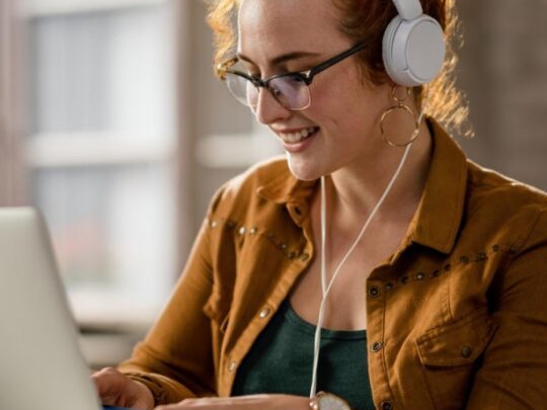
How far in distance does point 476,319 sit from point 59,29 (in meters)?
2.87

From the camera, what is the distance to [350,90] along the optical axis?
5.67 ft

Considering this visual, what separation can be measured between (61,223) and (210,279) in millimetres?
2395

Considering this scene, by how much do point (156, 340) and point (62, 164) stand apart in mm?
2396

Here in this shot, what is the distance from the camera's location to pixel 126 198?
413cm

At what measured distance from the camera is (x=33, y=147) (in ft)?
13.7

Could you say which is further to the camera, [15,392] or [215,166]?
[215,166]

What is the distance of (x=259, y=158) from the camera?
3.91 m

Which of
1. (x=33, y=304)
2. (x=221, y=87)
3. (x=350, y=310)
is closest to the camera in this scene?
(x=33, y=304)

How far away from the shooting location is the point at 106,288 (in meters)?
4.13

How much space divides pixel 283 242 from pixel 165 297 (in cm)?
223

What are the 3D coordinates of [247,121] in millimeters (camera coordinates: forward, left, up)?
(3952, 80, 258)

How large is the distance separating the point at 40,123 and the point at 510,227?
9.29ft

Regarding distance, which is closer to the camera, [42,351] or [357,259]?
[42,351]

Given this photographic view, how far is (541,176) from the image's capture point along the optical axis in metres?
4.45

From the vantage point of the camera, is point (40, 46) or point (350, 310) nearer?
point (350, 310)

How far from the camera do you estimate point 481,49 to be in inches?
174

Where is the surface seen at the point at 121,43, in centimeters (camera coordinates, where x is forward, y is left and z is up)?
(412, 49, 53)

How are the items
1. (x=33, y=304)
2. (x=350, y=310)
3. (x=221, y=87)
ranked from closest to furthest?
(x=33, y=304) → (x=350, y=310) → (x=221, y=87)

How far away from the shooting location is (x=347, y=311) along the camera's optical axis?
172cm

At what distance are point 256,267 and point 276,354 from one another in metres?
0.13

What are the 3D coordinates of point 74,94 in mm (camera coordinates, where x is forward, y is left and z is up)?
(4189, 657, 364)

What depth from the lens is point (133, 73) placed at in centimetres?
411
